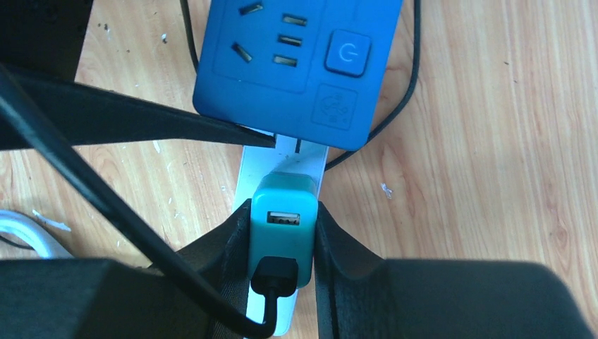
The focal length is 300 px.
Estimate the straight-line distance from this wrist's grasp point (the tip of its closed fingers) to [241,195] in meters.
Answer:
0.024

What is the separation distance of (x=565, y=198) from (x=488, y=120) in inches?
2.43

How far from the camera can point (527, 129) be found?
0.168 metres

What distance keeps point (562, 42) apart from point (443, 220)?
113 mm

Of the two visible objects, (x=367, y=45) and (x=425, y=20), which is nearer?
(x=367, y=45)

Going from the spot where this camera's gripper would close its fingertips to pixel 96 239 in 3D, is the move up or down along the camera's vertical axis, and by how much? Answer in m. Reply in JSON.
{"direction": "down", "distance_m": 0.033}

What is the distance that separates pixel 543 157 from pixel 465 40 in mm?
79

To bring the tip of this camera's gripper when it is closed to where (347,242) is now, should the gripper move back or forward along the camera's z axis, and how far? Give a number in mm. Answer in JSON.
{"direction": "back", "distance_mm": 55}

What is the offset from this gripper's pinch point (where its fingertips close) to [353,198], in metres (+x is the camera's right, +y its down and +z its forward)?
(0.041, -0.001, 0.039)

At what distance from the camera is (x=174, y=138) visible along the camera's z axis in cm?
8.8

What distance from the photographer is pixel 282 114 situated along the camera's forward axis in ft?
0.323

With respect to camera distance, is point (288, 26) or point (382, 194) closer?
point (288, 26)

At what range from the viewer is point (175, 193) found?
8.12 inches

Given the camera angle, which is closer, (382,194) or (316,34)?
(316,34)

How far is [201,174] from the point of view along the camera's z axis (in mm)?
201

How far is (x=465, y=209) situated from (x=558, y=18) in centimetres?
11.1

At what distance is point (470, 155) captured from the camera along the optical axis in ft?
0.572

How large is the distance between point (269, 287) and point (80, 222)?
187 mm

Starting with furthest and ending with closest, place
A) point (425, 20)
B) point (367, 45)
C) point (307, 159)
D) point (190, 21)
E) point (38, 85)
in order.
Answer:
1. point (190, 21)
2. point (425, 20)
3. point (307, 159)
4. point (367, 45)
5. point (38, 85)

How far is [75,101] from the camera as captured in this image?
0.220 feet

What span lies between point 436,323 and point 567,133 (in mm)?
194

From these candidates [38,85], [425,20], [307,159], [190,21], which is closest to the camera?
[38,85]

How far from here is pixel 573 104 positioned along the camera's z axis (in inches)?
6.40

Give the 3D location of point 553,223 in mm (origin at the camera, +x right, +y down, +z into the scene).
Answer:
(148, 32, 173)

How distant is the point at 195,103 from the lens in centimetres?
9.9

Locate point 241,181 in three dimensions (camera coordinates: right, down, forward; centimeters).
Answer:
(-2.8, 0.7, 15.4)

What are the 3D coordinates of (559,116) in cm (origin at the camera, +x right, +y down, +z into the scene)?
(14.4, -2.8, 16.4)
